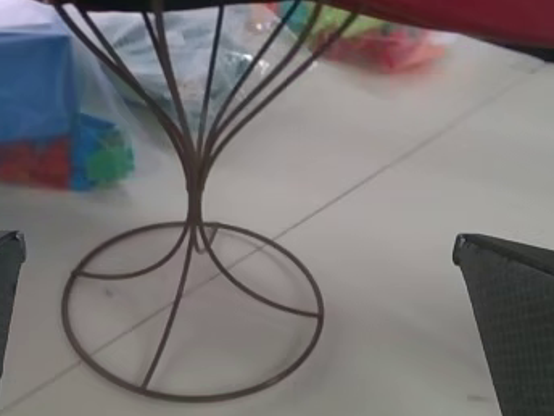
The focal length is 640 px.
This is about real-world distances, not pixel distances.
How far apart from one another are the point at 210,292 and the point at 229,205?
0.311 feet

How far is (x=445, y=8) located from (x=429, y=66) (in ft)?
1.802

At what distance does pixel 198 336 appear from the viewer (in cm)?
34.9

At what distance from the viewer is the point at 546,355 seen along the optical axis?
3.34 inches

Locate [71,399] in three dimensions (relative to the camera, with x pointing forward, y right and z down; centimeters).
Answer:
(30.0, -10.0, 9.4)

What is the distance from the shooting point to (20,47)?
407 mm

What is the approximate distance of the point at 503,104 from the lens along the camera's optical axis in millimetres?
679

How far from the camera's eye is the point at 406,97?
0.655m

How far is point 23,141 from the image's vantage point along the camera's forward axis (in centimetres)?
42.7

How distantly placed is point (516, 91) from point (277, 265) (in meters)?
0.424

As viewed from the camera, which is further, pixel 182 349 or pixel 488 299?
pixel 182 349

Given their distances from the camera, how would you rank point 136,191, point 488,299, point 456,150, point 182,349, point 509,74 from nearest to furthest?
point 488,299
point 182,349
point 136,191
point 456,150
point 509,74

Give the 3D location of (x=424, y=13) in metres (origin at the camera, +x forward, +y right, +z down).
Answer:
(0.207, 0.045, -0.061)

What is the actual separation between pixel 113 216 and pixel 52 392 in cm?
15.1

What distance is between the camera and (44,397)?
298mm

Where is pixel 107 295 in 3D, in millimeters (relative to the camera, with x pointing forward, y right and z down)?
(363, -100, 52)

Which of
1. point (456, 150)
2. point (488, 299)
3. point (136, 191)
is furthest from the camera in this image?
point (456, 150)

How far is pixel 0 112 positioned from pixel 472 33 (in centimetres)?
32.5

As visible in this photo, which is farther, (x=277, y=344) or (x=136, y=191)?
(x=136, y=191)

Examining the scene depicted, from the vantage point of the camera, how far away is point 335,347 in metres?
0.360

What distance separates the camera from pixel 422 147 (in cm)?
57.3

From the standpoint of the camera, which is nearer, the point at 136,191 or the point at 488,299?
the point at 488,299

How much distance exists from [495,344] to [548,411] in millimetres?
15
